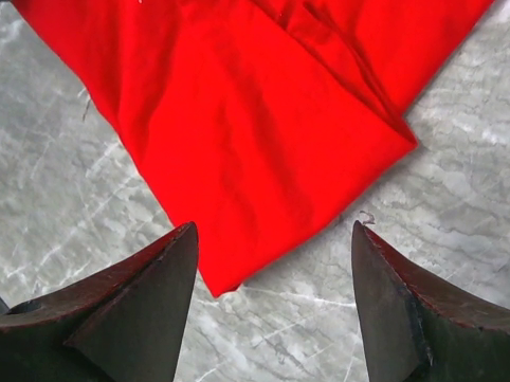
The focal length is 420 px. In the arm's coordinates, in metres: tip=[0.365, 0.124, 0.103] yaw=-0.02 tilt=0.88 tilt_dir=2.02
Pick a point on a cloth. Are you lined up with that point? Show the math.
Cloth: at (254, 62)
Going straight down, the gripper lands at: (351, 201)
Error right in the image ≈ -0.062 m
Error up in the image ≈ 0.077 m
Image right, in the arm's axes = (cos(yaw), sin(yaw)) = (cos(-0.02), sin(-0.02)) = (1.000, -0.020)
Image up, in the arm's axes = (-sin(yaw), cos(yaw)) = (0.020, 1.000)
Move = error right × image right + error up × image up = -0.062 × (1.000, -0.020) + 0.077 × (0.020, 1.000) = (-0.060, 0.078) m
New position = tip + move = (0.365, 0.124) + (-0.060, 0.078) = (0.305, 0.202) m
Length of the move = √((-0.060)² + 0.078²) = 0.098 m
Lined up (within 0.02 m)? 0.098 ≥ 0.02, so no
